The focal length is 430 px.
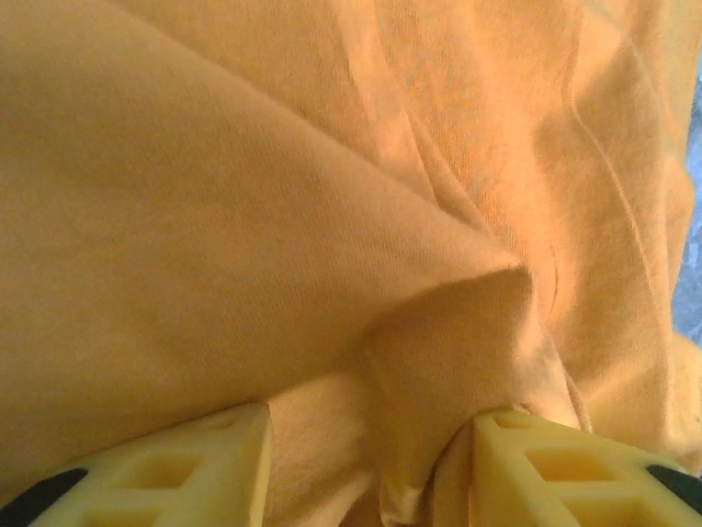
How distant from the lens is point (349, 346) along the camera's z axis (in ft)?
0.285

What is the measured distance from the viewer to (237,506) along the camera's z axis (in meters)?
0.070

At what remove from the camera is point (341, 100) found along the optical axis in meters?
0.079

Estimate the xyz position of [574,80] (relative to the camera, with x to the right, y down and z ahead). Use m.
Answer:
(0.060, -0.050, 0.117)

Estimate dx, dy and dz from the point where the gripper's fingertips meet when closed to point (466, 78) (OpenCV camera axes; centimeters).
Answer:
(2.4, -7.8, 0.5)

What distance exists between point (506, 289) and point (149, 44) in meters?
0.074

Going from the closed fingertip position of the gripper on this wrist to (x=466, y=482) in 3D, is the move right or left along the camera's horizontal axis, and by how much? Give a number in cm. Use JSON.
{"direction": "right", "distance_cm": 2.0}

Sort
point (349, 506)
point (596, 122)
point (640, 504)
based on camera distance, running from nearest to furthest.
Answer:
point (640, 504)
point (349, 506)
point (596, 122)

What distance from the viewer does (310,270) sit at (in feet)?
0.250

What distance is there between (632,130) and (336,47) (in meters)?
0.093

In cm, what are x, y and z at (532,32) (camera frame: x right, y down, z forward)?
(4.5, -5.9, 10.9)

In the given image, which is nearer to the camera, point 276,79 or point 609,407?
point 276,79

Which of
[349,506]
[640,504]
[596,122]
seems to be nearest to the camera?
[640,504]

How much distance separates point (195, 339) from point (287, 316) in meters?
0.016

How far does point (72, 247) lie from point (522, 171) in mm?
100

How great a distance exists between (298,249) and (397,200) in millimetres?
20

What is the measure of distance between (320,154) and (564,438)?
0.206 feet

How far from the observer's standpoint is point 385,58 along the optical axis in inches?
3.40

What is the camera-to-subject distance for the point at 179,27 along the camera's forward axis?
0.228 ft

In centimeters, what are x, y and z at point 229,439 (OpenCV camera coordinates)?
(-2.1, 3.0, 7.2)

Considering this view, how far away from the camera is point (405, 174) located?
0.289 feet

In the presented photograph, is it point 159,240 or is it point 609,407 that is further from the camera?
point 609,407

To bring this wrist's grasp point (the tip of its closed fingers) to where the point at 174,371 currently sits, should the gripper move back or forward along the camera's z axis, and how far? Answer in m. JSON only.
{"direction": "back", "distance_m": 0.020}

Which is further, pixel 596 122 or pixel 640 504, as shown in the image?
pixel 596 122

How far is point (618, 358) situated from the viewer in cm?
12.4

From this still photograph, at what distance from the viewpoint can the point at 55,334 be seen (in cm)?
6.5

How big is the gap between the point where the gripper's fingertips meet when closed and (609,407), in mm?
85
